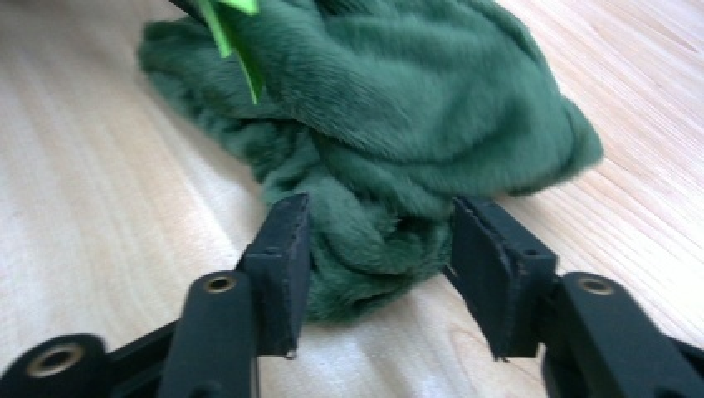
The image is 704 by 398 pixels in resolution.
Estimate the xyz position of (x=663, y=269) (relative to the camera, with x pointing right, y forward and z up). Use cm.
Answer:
(13.4, 15.3, -3.0)

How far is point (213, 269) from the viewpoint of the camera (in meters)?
0.124

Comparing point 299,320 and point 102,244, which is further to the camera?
point 102,244

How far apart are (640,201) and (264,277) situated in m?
0.184

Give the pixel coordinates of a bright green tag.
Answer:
(231, 29)

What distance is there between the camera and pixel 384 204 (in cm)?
11.5

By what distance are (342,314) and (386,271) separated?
1.06 inches

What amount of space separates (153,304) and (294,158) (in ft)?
0.215

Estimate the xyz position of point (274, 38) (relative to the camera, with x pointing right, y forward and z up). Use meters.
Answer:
(-0.024, 0.114, 0.051)

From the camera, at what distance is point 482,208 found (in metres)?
0.089

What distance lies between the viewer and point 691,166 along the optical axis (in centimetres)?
18.7

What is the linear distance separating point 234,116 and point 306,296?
7.8 centimetres

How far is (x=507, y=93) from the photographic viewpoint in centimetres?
12.3

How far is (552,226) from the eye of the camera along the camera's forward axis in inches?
6.10

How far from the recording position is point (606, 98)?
0.669ft

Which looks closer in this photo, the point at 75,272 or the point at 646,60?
the point at 75,272

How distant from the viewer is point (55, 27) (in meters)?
0.165

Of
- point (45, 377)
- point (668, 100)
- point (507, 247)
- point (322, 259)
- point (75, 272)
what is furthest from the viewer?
point (668, 100)
